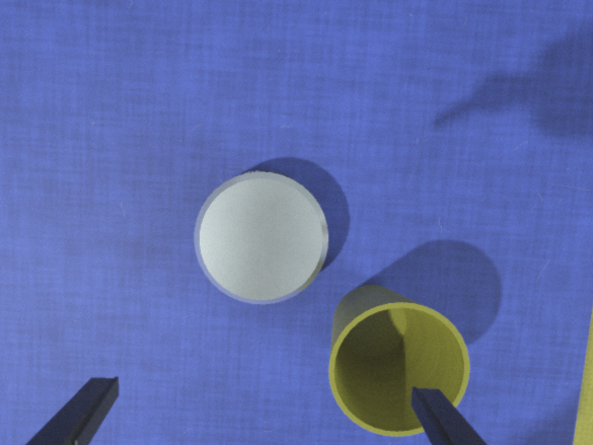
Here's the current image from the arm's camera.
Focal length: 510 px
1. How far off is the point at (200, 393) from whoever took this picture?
14.3 inches.
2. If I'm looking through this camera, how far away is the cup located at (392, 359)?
13.9 inches.
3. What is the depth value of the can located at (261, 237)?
12.4 inches.
